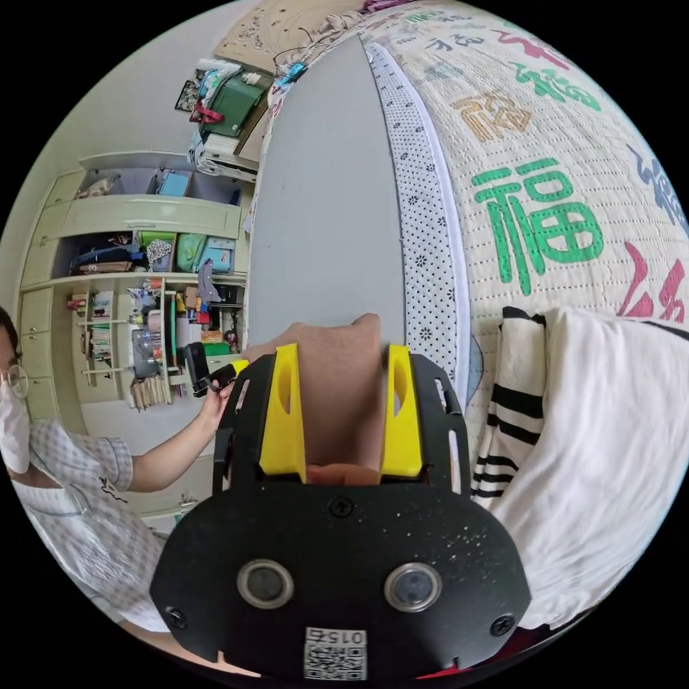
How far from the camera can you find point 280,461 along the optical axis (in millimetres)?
60

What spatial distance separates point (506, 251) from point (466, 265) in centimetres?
4.6

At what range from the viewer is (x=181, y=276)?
1923 mm

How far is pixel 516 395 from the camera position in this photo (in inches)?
5.13

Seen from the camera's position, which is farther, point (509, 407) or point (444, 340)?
point (444, 340)

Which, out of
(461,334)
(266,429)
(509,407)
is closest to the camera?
(266,429)

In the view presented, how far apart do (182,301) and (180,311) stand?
13.9 cm

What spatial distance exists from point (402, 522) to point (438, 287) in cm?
21.2

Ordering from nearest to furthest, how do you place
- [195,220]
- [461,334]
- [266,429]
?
[266,429] → [461,334] → [195,220]

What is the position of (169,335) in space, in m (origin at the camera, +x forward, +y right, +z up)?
(1.986, -2.207, 0.129)

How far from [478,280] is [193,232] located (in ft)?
10.026

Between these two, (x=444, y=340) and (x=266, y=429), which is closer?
(x=266, y=429)

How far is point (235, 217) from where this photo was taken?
7.646 ft

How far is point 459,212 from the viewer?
0.587ft

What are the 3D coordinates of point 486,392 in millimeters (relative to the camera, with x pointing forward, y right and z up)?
(174, 147, -48)

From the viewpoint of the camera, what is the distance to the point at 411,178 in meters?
0.207

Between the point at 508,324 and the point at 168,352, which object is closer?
the point at 508,324

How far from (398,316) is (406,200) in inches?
6.09

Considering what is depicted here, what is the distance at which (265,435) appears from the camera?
68mm

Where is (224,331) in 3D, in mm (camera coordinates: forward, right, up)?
(2761, -1834, 210)

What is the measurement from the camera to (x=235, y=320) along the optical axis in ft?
9.404

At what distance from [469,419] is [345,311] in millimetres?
209

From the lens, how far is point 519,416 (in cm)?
12.7
